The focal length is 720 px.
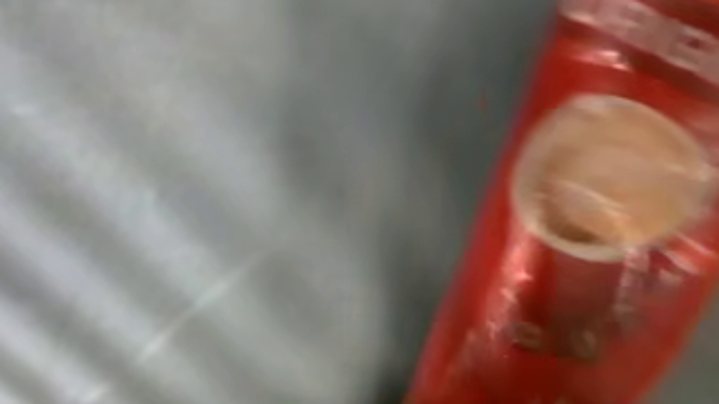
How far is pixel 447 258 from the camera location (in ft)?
0.294

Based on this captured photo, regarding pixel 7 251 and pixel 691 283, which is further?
pixel 7 251

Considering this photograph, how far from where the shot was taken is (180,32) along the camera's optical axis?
0.085m

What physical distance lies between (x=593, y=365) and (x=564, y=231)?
0.047ft

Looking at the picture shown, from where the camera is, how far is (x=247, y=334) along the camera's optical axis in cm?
10.0

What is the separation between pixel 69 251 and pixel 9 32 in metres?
0.028

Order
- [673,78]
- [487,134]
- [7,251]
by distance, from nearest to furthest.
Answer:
[673,78], [487,134], [7,251]

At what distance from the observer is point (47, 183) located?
9.7 centimetres

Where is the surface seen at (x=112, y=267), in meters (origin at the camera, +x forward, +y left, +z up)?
(0.100, 0.031, -0.009)

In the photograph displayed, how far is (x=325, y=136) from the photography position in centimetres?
8.6

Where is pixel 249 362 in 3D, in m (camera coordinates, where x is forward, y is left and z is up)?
(0.102, 0.015, -0.022)

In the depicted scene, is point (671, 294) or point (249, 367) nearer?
point (671, 294)

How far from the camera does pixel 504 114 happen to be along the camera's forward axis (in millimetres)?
82

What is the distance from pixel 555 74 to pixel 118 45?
0.163 ft

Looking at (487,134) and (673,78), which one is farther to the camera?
(487,134)

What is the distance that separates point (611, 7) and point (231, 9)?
41mm

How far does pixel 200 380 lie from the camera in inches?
4.13

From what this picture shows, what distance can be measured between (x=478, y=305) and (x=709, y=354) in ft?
0.121

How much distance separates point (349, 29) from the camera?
0.265ft

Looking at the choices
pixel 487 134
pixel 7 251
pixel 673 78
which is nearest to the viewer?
pixel 673 78

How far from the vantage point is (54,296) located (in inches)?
4.10

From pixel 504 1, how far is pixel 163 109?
0.041 m

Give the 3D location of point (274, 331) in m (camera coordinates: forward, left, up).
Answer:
(0.099, 0.011, -0.017)
